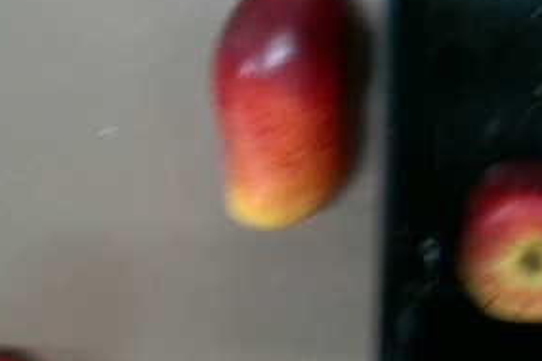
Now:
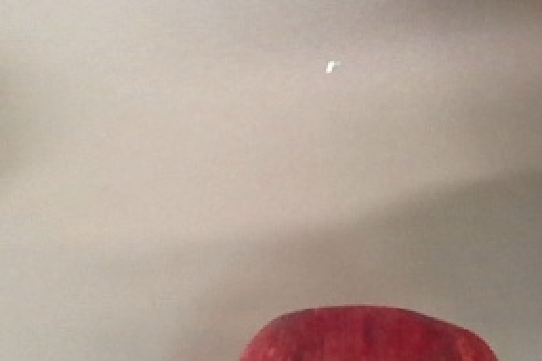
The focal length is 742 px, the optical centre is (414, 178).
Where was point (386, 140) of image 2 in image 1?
[135, 179]
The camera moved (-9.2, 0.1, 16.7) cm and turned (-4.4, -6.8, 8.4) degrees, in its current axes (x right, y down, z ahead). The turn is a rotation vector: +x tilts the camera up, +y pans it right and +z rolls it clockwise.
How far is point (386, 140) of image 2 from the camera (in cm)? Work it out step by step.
Same point in image 1: (135, 179)
Lens distortion: small
Corrected for the turn = (135, 179) rotated by (4.4, 6.8, -8.4) degrees = (230, 156)
Parallax in x = 230 - 386 = -156 px
Pixels from centre = 230 - 414 = -184 px
Depth = (focal length * move right - pixels from centre * move ahead) / parallax = (742 * (-9.2) - (-184) * 16.7) / (-156) = (-6826.4 - (-3072.8)) / (-156) = -3753.6 / (-156) = 24.1 cm
